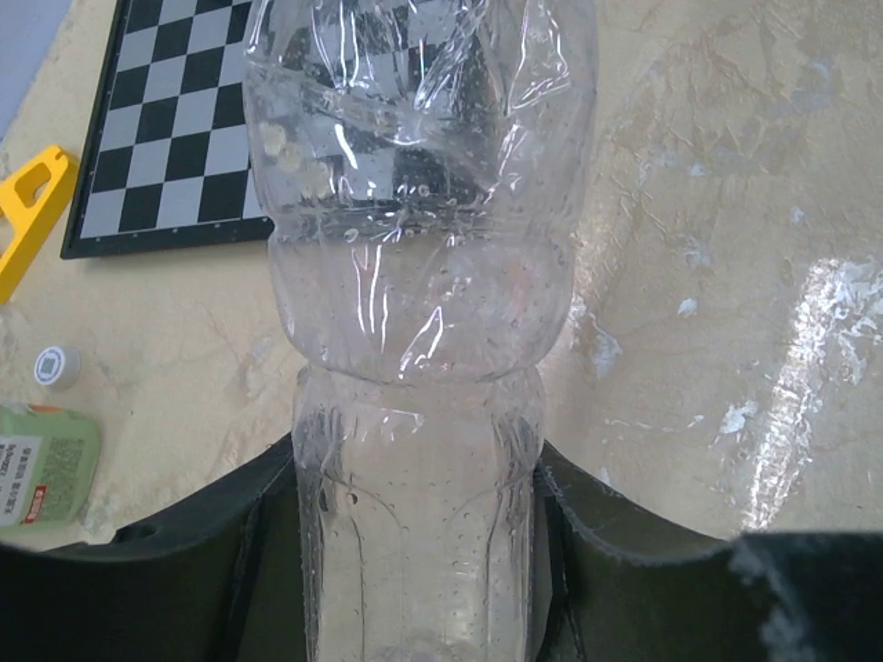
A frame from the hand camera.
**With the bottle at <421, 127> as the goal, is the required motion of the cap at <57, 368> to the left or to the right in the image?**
Right

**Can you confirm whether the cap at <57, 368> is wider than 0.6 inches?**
Yes

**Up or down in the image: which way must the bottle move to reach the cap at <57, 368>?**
Down

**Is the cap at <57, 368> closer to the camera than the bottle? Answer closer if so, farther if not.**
Farther

